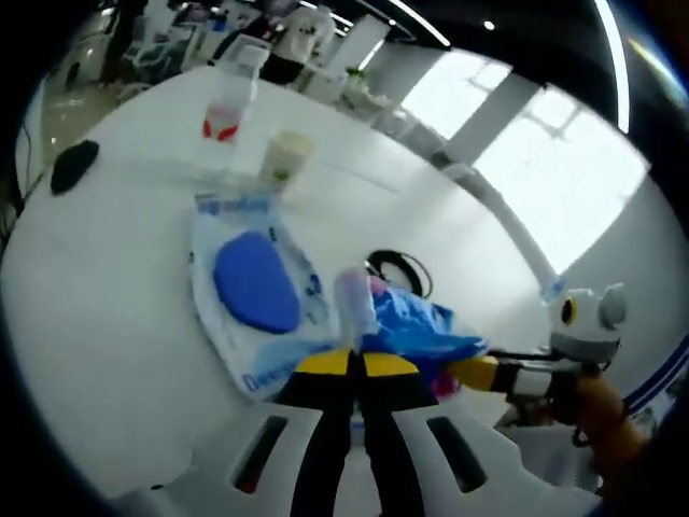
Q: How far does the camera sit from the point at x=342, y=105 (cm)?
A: ~270.0 centimetres
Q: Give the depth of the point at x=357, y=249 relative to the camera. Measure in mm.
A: ~328 millimetres
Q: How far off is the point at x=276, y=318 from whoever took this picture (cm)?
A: ~18.2 centimetres
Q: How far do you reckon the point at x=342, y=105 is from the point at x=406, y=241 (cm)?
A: ~305.1 centimetres
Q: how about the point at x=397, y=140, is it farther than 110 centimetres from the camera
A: yes
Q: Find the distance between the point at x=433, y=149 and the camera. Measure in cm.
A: ~229.5 centimetres
